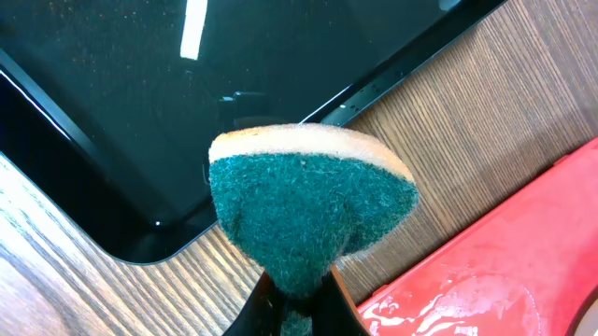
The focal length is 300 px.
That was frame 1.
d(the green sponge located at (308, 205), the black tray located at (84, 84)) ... 16.6 cm
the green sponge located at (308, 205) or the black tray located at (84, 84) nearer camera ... the green sponge
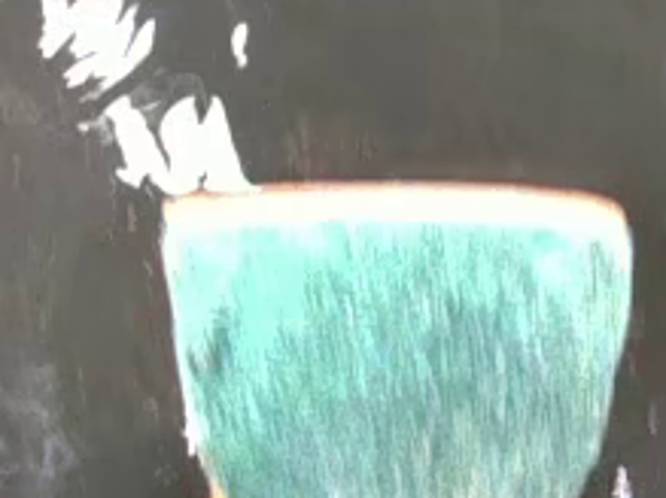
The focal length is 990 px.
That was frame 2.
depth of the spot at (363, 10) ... 13.9 cm
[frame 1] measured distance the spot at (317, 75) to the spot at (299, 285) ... 14.2 cm
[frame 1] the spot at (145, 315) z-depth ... 20.1 cm
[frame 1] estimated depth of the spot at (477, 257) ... 23.3 cm
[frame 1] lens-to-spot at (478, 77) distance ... 20.9 cm
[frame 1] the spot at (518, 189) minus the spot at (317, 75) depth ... 4.4 cm
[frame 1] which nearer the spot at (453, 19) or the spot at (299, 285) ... the spot at (299, 285)
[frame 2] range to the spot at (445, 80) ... 14.0 cm
